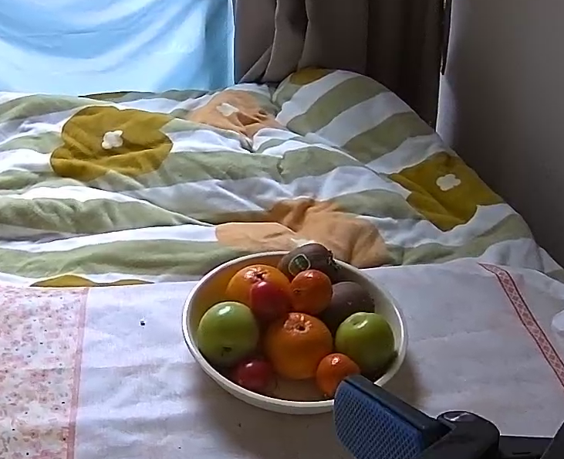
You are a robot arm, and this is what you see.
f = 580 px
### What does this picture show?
A round bowl of mixed fruit sits on a pale cloth with a striped, flowered quilt behind it, and part of a gripper shows at the lower right.

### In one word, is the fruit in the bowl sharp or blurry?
Sharp

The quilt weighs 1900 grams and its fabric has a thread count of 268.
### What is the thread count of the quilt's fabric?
A thread count of 268

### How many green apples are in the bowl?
There are two green apples in the bowl.

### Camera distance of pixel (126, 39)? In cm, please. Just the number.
159

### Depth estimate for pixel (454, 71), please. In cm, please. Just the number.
156

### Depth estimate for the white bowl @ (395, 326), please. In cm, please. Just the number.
51

